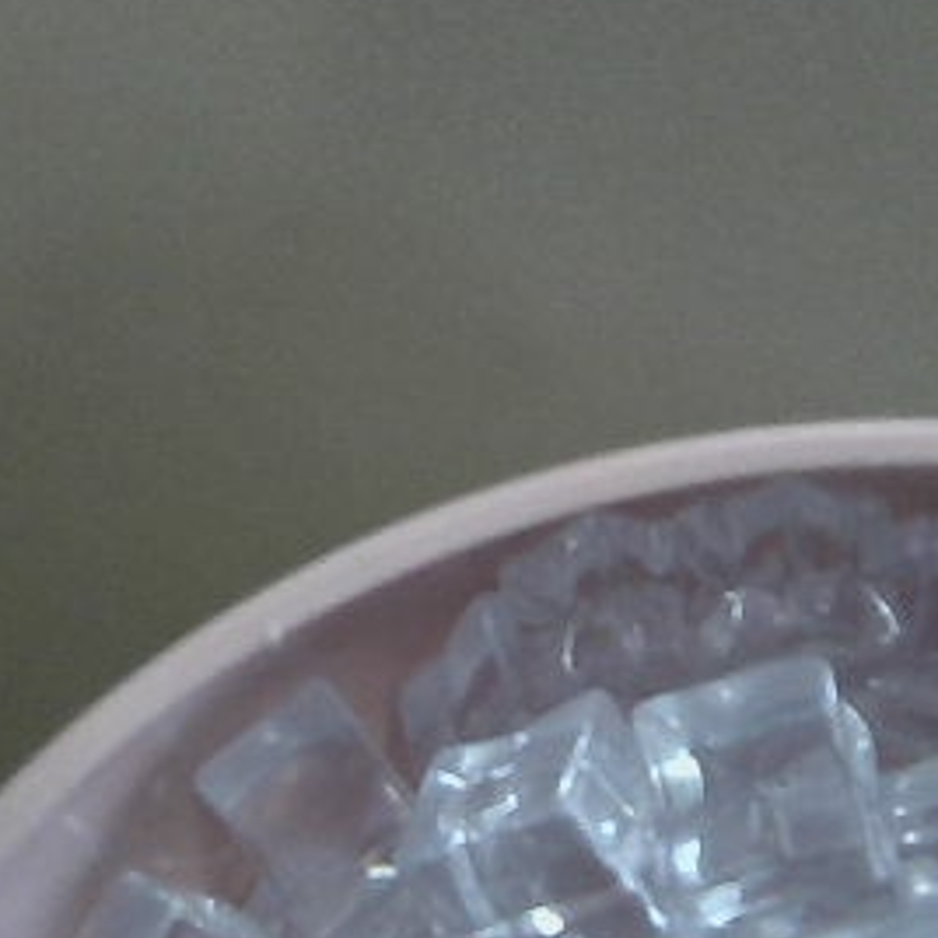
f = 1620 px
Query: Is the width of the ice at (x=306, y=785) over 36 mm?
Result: Nope.
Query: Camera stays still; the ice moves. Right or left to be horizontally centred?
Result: Right.
